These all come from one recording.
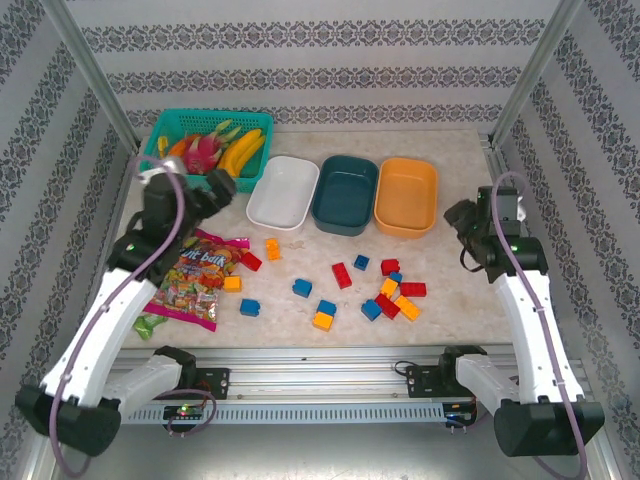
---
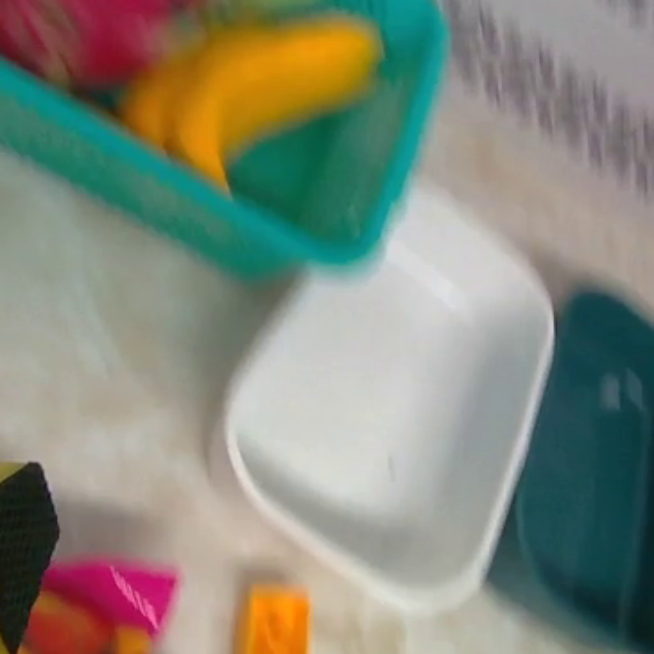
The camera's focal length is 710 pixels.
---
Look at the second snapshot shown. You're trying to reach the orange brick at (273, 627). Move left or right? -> left
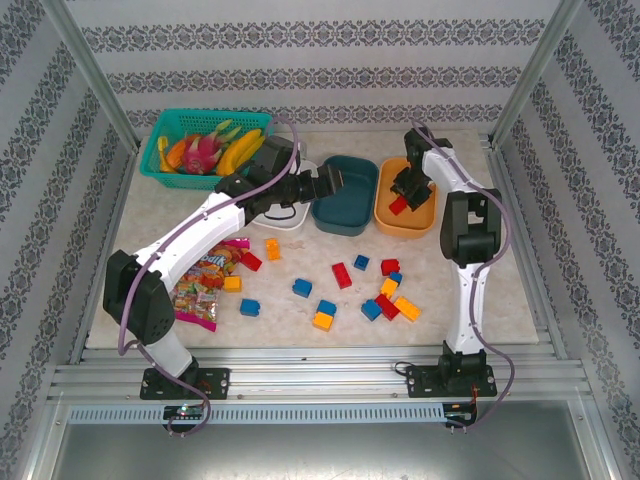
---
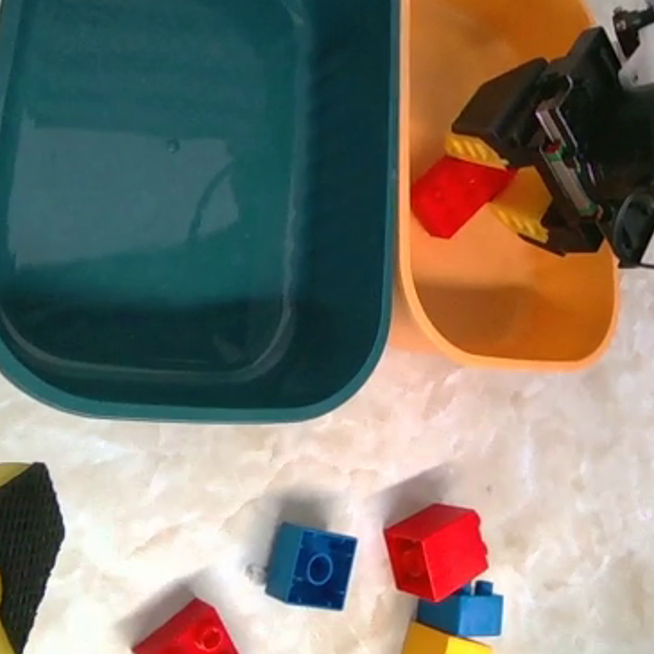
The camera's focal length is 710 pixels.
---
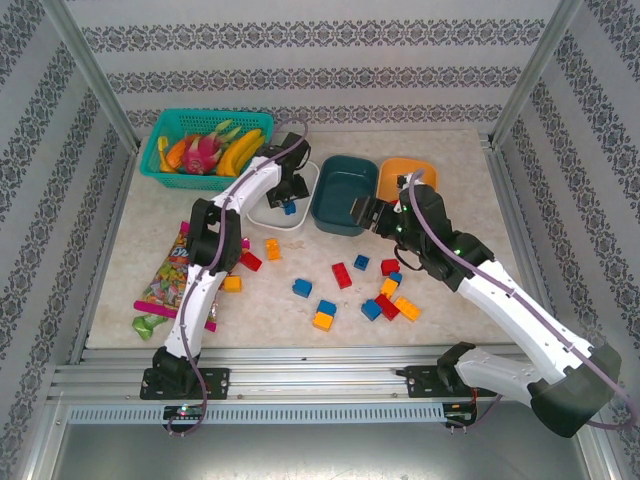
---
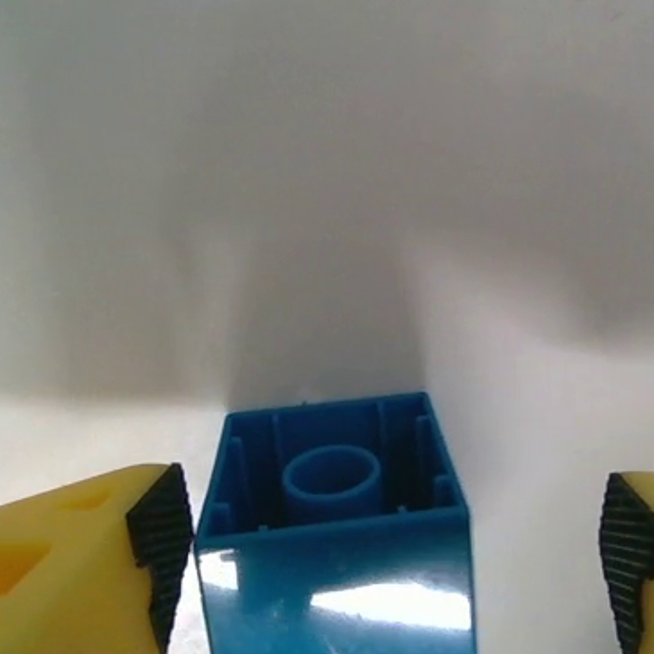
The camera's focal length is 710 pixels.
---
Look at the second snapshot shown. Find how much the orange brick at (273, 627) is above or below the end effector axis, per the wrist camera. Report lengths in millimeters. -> down by 245
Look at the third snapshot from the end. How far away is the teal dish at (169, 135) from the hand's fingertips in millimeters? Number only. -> 270
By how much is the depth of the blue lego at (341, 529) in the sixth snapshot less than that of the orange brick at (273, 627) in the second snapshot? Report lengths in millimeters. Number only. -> 261
